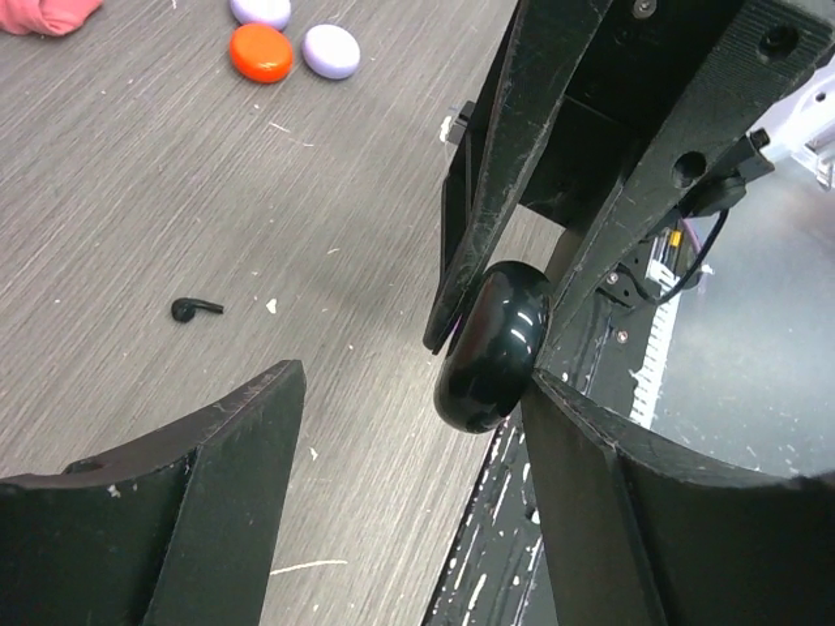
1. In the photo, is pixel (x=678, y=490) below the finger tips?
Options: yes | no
yes
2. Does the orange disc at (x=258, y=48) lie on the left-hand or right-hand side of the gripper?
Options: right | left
left
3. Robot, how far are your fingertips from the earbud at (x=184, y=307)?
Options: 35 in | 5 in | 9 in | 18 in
9 in
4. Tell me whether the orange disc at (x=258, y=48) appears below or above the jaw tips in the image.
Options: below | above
above
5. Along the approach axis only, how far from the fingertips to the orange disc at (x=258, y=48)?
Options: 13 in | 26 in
13 in
